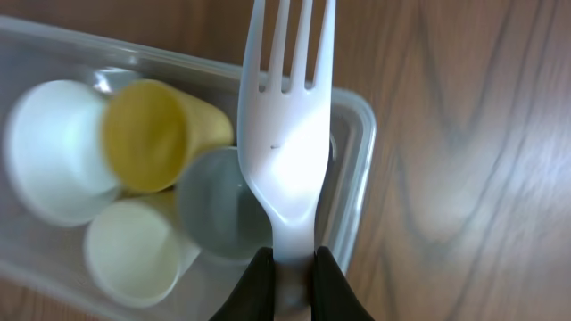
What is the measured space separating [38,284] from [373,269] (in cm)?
38.1

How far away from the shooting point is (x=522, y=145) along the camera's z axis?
0.742ft

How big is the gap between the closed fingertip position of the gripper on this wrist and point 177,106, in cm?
14.4

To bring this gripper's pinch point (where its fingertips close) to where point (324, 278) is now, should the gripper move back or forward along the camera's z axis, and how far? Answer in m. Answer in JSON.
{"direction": "back", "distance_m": 0.023}

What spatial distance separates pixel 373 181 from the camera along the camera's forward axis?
25.1 cm

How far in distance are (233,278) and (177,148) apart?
151 mm

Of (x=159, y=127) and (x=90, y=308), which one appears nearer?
(x=159, y=127)

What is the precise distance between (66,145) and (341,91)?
239mm

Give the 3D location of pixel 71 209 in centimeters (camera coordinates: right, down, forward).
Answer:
(-17.9, 4.0, 23.8)

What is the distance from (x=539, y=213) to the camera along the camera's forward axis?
0.746ft

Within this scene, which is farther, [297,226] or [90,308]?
[90,308]

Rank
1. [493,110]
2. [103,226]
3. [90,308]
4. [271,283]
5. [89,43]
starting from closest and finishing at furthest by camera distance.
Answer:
[271,283], [103,226], [493,110], [89,43], [90,308]

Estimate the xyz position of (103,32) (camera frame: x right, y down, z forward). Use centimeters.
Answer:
(-18.9, -13.2, 29.4)

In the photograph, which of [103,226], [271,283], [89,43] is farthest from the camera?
[89,43]

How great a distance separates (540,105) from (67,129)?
38.0 centimetres

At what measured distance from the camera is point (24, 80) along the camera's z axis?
31.8cm

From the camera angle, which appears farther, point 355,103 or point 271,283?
point 355,103

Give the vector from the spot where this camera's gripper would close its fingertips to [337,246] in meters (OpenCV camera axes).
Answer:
(0.047, 0.044, 0.168)

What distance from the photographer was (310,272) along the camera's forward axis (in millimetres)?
76

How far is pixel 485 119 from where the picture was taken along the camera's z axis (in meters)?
0.230

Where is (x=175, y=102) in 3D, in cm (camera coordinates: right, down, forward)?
(-7.6, -4.0, 19.5)

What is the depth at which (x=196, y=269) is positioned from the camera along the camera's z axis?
0.294 meters

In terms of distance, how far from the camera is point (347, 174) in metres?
0.255

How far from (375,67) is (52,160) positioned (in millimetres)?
284

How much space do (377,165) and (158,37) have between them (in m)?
0.241

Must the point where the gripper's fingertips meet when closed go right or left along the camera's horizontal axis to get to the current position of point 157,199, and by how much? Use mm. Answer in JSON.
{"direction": "left", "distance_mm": 92}

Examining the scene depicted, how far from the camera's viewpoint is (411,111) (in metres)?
0.241
